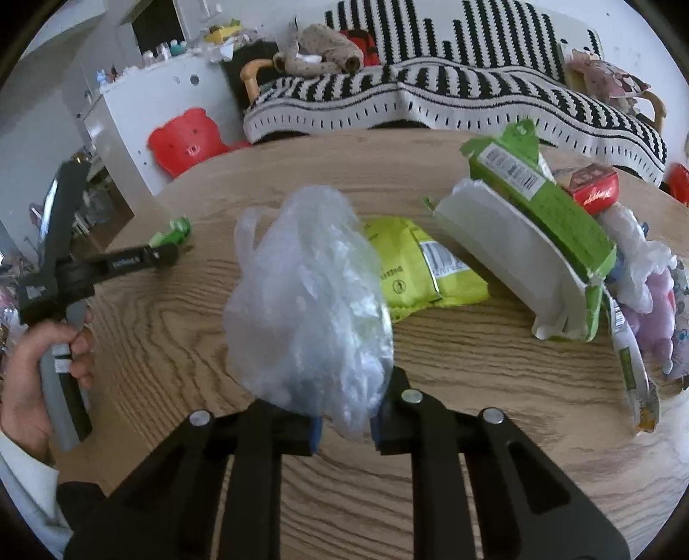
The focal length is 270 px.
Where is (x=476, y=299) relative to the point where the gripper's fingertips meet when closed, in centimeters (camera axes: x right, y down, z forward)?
(7.4, -2.7, 1.0)

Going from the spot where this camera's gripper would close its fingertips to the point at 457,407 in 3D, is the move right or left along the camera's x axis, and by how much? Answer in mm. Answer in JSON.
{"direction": "right", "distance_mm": 54}

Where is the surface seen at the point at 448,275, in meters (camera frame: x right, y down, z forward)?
(0.054, -0.004, 0.133)

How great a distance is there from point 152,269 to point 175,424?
0.645 feet

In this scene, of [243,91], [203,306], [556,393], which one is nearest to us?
[556,393]

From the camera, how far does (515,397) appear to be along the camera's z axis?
10.6 centimetres

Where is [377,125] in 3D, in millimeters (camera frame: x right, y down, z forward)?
(100, -490, 719)

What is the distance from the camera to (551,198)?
0.103 m

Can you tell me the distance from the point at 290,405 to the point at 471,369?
96 mm

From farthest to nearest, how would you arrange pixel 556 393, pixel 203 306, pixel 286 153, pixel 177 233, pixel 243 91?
pixel 243 91 → pixel 286 153 → pixel 177 233 → pixel 203 306 → pixel 556 393

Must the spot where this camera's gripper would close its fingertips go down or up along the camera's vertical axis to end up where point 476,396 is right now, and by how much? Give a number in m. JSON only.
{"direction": "down", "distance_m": 0.020}

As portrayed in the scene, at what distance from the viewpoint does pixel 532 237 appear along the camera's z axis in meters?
0.100

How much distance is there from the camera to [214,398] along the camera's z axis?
0.139m

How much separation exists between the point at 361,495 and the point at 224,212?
12.02 inches

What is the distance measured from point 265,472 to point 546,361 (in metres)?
0.146

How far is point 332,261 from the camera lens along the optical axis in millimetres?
85

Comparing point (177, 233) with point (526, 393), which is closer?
point (526, 393)

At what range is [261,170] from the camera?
34.2 cm

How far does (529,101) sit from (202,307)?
888 mm

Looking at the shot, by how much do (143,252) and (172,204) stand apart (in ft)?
0.824

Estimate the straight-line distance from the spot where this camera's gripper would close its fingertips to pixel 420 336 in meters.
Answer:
0.043

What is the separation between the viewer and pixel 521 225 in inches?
4.05

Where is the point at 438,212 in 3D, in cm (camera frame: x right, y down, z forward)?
(5.3, -4.0, 14.0)

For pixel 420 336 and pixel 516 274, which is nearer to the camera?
pixel 516 274

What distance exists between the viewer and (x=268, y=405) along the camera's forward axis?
75 millimetres

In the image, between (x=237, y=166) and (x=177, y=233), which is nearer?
(x=177, y=233)

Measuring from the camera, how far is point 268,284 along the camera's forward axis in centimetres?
8.2
